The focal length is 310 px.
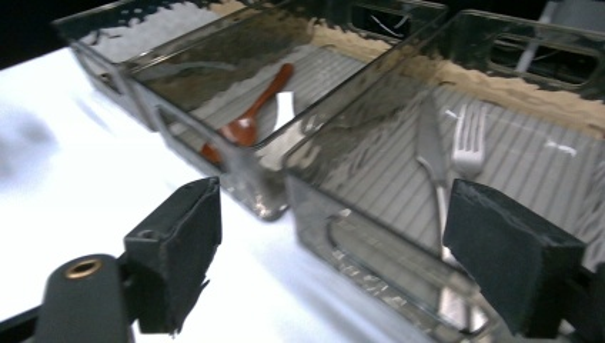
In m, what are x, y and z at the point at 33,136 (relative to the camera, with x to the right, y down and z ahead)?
(-0.290, -0.038, 0.333)

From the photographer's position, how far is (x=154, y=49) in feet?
0.905

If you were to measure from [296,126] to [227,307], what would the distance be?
0.394ft

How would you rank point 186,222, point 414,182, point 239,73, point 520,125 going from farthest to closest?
point 239,73
point 520,125
point 414,182
point 186,222

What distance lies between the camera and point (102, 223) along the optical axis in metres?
0.244

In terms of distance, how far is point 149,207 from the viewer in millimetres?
251

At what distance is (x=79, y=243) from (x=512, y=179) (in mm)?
340

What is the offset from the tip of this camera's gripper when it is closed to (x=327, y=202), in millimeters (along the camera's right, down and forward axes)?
(4, 9, 43)

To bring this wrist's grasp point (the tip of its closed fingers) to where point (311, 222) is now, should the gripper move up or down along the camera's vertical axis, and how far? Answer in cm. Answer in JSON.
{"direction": "down", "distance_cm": 2.3}

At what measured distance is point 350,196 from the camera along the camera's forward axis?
0.243 m

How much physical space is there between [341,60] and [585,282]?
14.40 inches

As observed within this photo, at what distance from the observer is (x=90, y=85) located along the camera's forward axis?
39.7 cm

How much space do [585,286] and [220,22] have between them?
33.6cm

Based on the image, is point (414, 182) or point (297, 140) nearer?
point (297, 140)

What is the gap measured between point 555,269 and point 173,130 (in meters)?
0.264

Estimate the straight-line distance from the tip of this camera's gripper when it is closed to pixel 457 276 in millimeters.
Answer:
61

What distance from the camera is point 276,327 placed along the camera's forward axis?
182 millimetres

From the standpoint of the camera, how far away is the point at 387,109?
27.0cm

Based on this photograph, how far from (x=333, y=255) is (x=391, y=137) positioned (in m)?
0.140

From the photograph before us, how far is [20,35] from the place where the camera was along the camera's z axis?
520mm

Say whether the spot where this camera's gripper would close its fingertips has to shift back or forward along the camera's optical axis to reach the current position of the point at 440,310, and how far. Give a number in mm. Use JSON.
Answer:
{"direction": "forward", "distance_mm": 33}

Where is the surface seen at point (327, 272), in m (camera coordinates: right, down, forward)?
(0.017, 0.066, 0.203)

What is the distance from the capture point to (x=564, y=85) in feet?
0.901

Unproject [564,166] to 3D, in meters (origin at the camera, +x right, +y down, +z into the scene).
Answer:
(0.212, -0.004, 0.248)

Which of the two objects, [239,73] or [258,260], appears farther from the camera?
[239,73]

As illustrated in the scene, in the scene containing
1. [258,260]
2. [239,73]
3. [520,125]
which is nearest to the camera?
[258,260]

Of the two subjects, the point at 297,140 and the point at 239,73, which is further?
the point at 239,73
